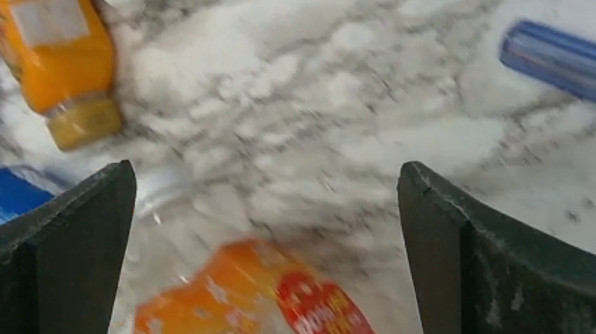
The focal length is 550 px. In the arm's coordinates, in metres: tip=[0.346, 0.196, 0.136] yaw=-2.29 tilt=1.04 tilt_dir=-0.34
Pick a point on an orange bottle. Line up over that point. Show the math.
Orange bottle: pixel (48, 31)
Where the gripper would land: (414, 159)
Offset right in the image ~ -0.192 m
Offset up in the image ~ 0.072 m
Image right, in the arm's axes = (cos(yaw), sin(yaw)) = (cos(-2.29), sin(-2.29)) = (-0.659, -0.752)
Image up, in the arm's axes = (-sin(yaw), cos(yaw)) = (0.752, -0.659)
Move = offset right * image right + offset up * image up = -0.192 * (-0.659, -0.752) + 0.072 * (0.752, -0.659) = (0.181, 0.097) m
Goal = tip + move = (0.346, 0.196) + (0.181, 0.097) = (0.527, 0.293) m
Distance to move = sqrt(0.181**2 + 0.097**2) = 0.205 m
Already lined up (within 0.02 m)? 0.205 >= 0.02, so no
